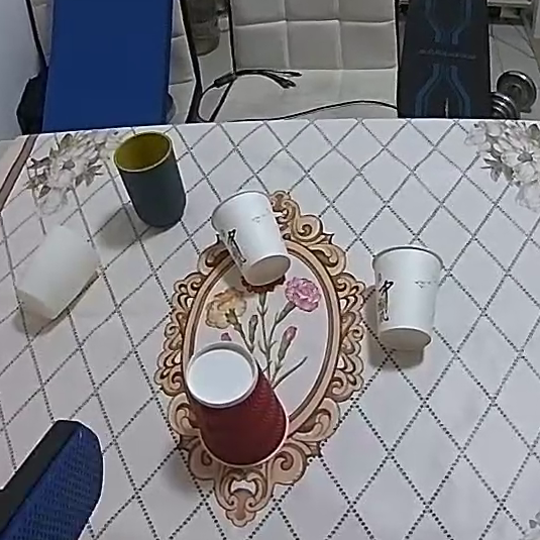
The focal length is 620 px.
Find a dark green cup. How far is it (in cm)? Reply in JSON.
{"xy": [148, 171], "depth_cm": 68.9}
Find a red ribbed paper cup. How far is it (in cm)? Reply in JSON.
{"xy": [238, 412], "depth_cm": 51.2}
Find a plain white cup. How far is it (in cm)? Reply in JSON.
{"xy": [249, 229], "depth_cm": 70.7}
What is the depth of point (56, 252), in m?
0.711
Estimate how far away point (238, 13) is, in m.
1.341
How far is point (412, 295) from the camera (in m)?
0.649
